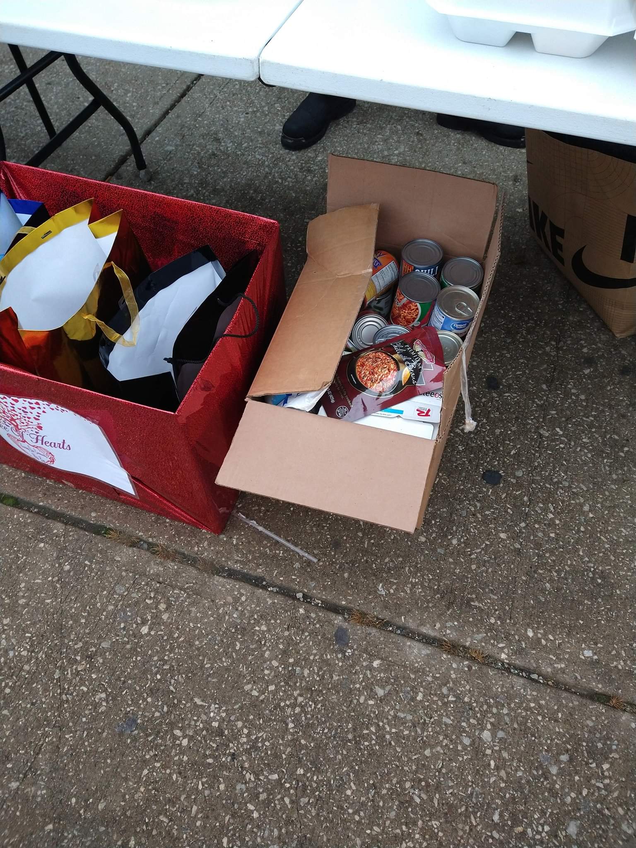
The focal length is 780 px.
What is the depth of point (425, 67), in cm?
93.8
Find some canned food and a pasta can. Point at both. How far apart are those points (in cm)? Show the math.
Canned food: at (381, 275), depth ≈ 128.1 cm
Pasta can: at (415, 299), depth ≈ 125.8 cm
Offset in the image plane ≈ 6.7 cm
Depth offset = 128.1 − 125.8 = 2.3 cm
Distance = √(offset in the image plane² + depth offset²) = √(6.7² + 2.3²) = 7.1 cm
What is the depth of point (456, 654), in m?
1.17
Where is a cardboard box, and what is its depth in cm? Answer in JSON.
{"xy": [326, 329], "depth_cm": 113.4}
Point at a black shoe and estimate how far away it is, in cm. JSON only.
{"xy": [487, 130], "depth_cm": 179.6}
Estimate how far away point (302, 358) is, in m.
1.12
